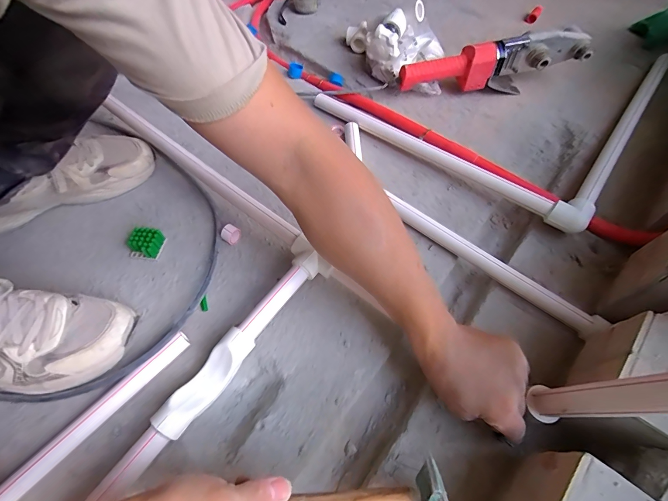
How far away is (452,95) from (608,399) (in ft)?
1.91

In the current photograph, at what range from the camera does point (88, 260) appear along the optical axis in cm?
49.7

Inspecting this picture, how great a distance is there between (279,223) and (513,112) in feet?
1.65

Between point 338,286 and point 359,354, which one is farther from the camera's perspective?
point 338,286

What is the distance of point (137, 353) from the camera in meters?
0.43

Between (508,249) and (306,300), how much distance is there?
0.34m

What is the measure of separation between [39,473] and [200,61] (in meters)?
0.41

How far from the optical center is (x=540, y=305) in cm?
43.6

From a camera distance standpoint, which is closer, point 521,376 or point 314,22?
point 521,376

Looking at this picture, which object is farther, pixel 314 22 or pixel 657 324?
pixel 314 22

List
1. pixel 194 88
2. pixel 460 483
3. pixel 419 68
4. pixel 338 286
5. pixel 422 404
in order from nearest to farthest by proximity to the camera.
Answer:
pixel 194 88
pixel 460 483
pixel 422 404
pixel 338 286
pixel 419 68

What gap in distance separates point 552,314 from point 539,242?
0.384 ft

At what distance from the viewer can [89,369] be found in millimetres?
391

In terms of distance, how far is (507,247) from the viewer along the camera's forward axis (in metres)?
0.54

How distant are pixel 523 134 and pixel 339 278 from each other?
0.46 m

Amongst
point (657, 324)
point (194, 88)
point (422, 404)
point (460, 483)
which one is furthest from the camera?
point (422, 404)

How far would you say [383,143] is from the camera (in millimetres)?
591

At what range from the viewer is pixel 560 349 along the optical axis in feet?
1.40

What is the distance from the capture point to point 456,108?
0.64 metres

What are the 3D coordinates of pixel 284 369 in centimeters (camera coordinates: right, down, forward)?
(-6.2, 14.8, 41.7)

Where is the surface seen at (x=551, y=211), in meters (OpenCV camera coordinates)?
(0.308, -0.055, 0.474)

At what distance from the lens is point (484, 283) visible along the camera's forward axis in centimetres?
49.3

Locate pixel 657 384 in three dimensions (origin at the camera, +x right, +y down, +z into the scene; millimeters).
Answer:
(204, 85, 211)
